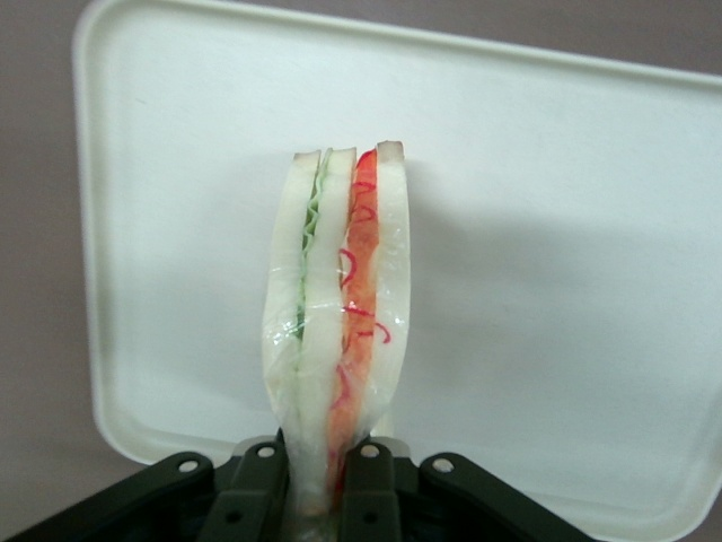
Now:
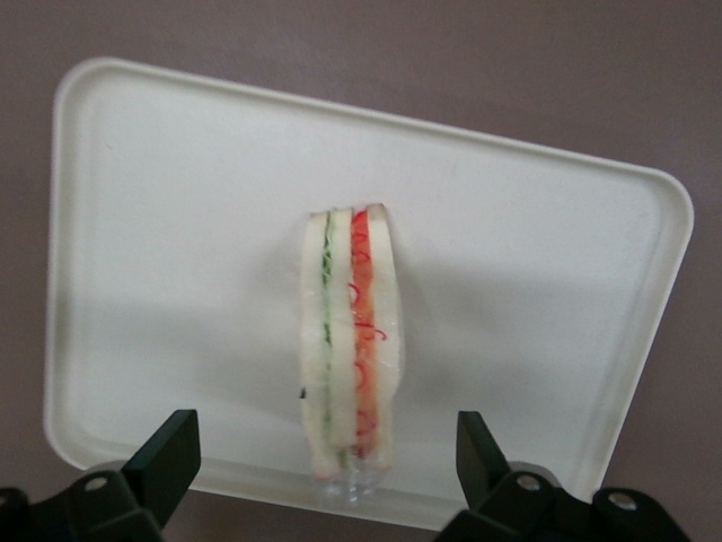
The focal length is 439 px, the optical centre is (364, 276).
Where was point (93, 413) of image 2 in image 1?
[144, 404]
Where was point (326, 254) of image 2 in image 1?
moved
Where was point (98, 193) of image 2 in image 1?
[133, 158]
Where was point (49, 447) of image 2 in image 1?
[102, 439]
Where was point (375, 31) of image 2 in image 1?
out of view
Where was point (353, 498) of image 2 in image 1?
hidden
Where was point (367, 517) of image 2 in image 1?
hidden
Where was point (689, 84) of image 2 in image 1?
out of view
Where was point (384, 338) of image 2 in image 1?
moved
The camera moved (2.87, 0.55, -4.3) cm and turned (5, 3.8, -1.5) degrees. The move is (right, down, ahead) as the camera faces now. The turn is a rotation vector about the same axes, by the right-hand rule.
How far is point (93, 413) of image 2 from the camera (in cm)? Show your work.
Match in image 1: (144, 404)
Lens distortion: small
Corrected for the turn = (144, 404) rotated by (-5, -3.8, 1.5) degrees = (95, 446)
Shift in y = 446 − 413 = 33 px
Pixels from centre = 446 − 276 = 170 px
Depth = (focal length × move down − pixels from centre × move ahead) / shift = (439 × 0.55 − 170 × (-4.3)) / 33 = (241.45 − (-731)) / 33 = 972.45 / 33 = 29.5 cm
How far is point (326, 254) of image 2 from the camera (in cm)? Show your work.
Match in image 1: it moved, so can't triangulate
Estimated depth ≈ 25.0 cm
